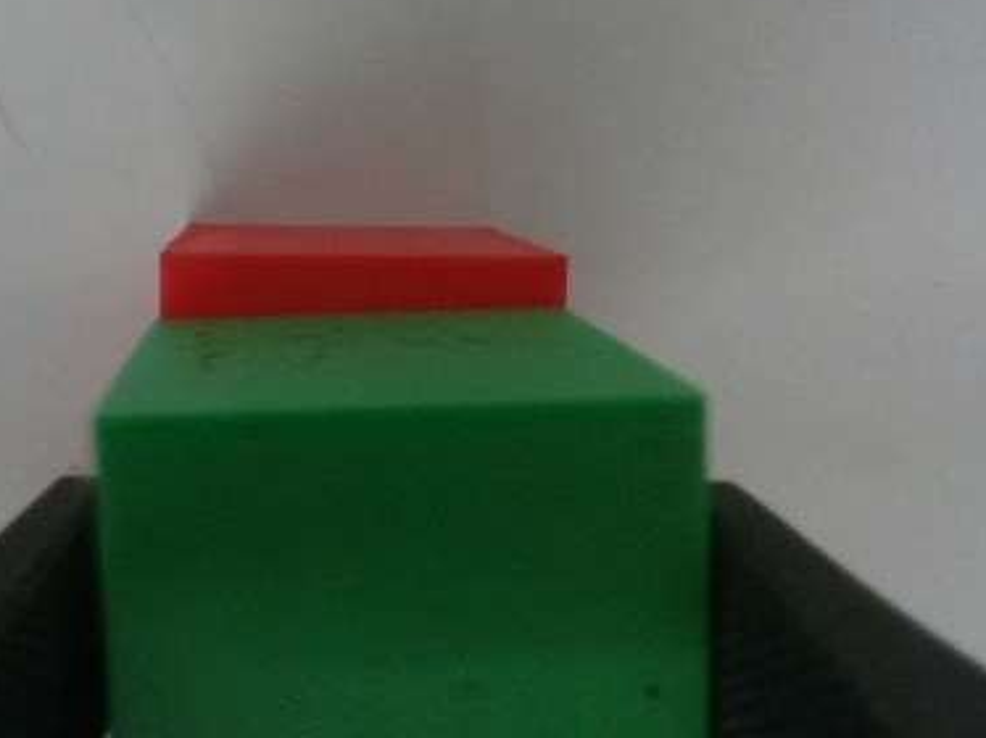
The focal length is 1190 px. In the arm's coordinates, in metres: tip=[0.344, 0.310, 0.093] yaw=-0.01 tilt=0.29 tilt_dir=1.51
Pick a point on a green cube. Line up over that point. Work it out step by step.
Green cube: at (407, 486)
Where the gripper would land: (388, 579)
Offset right in the image ≈ 0.000 m
Offset up in the image ≈ 0.016 m
Image right, in the arm's axes = (cos(yaw), sin(yaw)) = (cos(-0.01), sin(-0.01)) = (1.000, -0.010)
Image up, in the arm's axes = (-sin(yaw), cos(yaw)) = (0.010, 1.000)
Move = offset right · image right + offset up · image up = 0.000 · (1.000, -0.010) + 0.016 · (0.010, 1.000) = (0.000, 0.016) m
Goal = tip + move = (0.344, 0.310) + (0.000, 0.016) = (0.344, 0.326) m
Length of the move = √(0.000² + 0.016²) = 0.016 m
Lined up before the move (within 0.02 m)? 0.016 < 0.02, so yes
